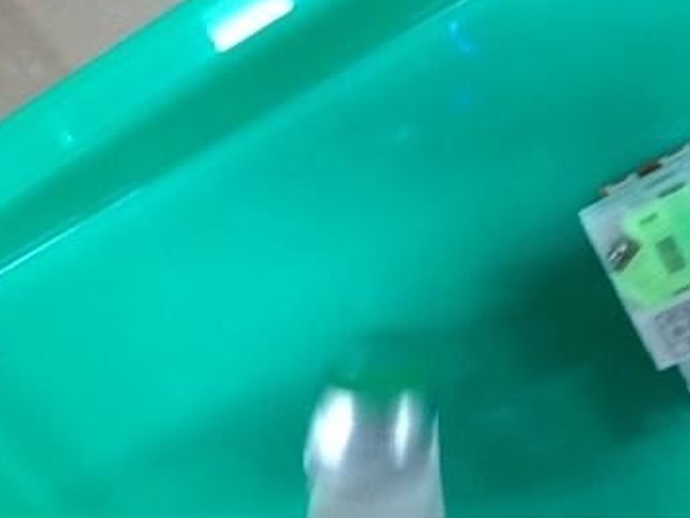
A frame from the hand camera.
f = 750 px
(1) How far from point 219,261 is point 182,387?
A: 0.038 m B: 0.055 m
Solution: A
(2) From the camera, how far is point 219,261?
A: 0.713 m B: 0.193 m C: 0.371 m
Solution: B
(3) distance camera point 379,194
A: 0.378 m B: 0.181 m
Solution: B
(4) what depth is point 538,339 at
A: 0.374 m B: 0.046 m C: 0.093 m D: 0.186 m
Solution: D
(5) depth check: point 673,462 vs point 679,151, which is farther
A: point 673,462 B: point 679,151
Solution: A
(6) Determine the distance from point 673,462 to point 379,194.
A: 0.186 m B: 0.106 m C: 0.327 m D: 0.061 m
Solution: B
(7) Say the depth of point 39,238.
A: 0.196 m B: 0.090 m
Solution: A
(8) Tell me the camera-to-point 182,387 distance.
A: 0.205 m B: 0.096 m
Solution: A
